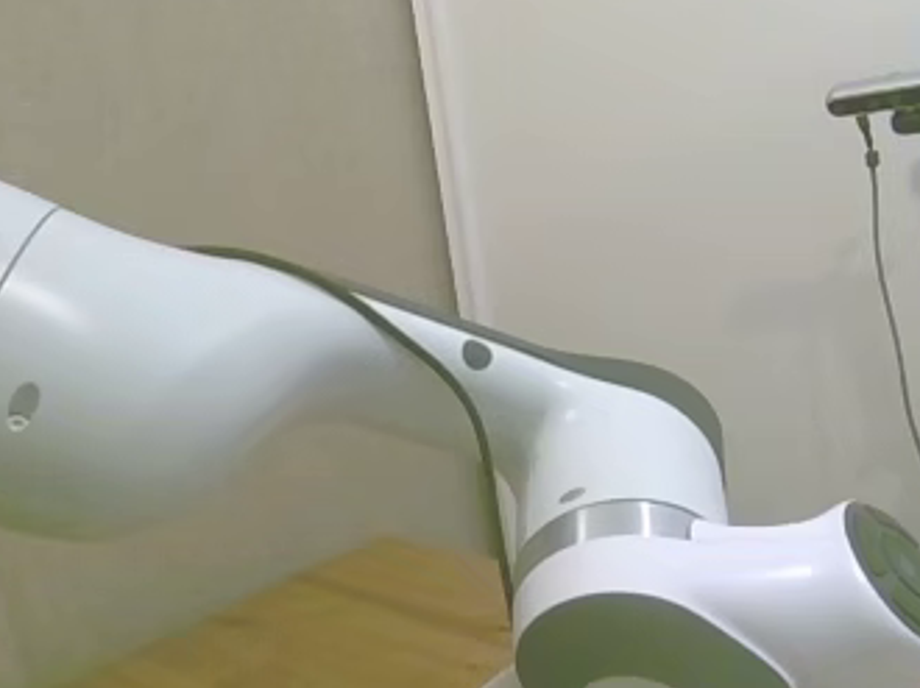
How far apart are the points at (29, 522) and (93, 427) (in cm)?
4.5
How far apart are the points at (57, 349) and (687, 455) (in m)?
0.256
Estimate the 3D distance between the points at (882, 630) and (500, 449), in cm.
18.6
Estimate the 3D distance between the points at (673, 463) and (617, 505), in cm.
3.9
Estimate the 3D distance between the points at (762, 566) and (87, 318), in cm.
25.7
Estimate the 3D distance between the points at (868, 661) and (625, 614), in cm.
9.9
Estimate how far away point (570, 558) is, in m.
0.425
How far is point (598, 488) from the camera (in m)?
0.449
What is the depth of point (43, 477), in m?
0.342
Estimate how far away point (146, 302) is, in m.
0.356
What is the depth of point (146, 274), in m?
0.365
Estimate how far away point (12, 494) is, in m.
0.344
